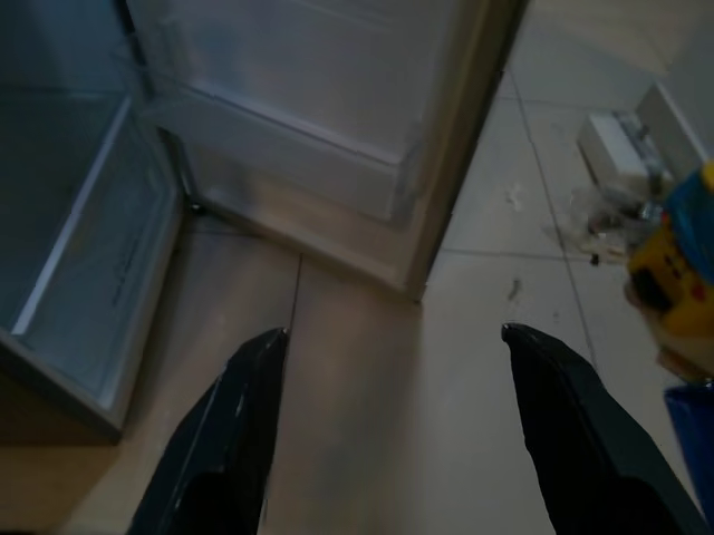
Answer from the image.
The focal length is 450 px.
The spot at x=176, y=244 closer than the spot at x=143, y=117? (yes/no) no
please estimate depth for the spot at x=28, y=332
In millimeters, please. 506
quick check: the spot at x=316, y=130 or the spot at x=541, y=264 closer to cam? spot at x=316, y=130
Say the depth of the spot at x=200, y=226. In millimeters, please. 1000
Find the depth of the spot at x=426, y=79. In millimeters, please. 539
